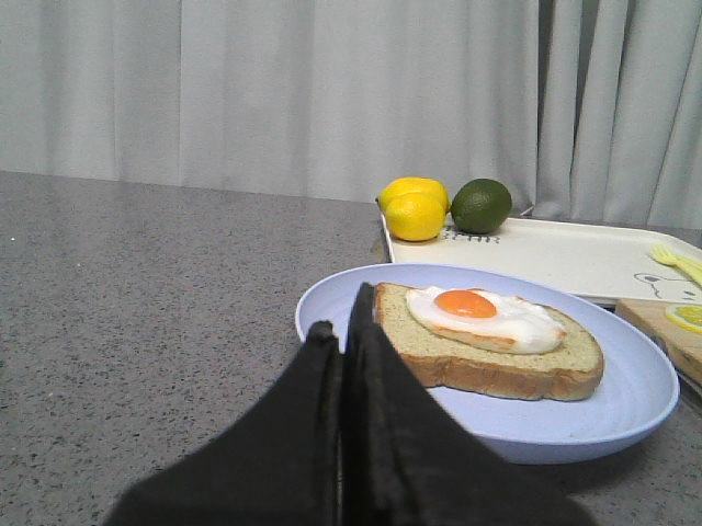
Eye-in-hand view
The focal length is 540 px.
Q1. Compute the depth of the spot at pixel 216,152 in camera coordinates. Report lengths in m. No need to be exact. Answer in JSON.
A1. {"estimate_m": 0.77}

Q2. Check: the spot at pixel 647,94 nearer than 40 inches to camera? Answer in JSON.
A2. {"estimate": true}

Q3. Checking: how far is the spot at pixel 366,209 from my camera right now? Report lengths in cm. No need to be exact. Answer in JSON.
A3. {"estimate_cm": 76}

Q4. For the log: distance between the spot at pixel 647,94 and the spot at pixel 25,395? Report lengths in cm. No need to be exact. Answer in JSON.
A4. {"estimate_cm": 81}

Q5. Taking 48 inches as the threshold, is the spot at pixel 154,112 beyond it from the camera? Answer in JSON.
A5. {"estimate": false}

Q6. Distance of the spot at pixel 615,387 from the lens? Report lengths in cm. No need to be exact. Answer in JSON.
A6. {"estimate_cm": 33}

